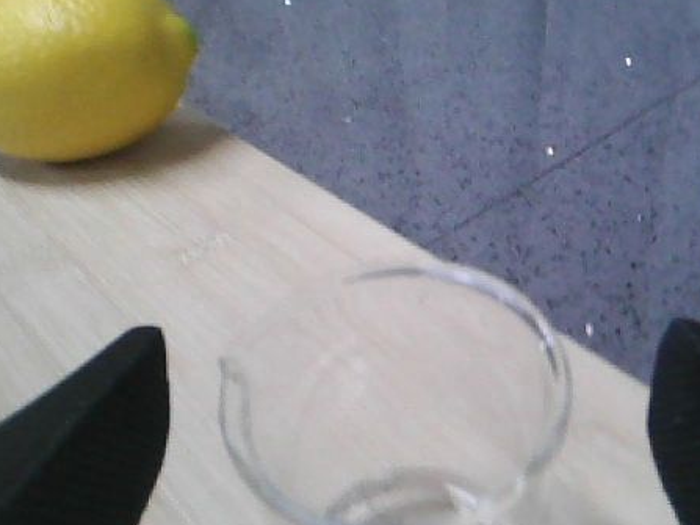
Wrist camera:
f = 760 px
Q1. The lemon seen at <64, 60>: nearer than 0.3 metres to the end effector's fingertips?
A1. yes

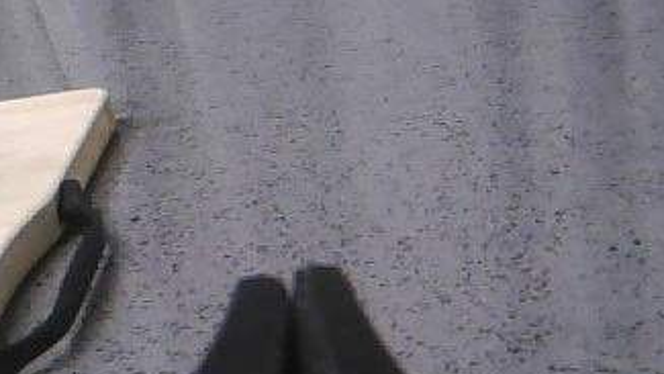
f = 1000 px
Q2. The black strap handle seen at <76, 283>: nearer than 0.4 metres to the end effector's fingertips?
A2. yes

